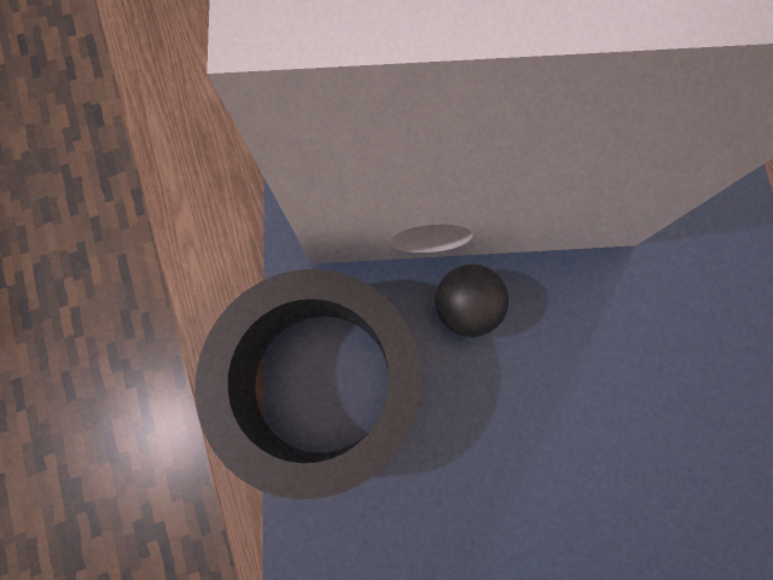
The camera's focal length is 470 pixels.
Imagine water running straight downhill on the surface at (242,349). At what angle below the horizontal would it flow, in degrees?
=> 89 degrees
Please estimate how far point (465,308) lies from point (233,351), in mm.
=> 116 mm
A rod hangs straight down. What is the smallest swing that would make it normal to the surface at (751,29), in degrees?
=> 0 degrees
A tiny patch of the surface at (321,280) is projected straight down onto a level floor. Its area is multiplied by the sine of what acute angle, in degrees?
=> 90 degrees
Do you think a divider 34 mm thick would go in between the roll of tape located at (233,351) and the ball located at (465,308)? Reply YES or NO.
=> NO
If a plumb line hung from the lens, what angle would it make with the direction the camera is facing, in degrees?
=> 14 degrees
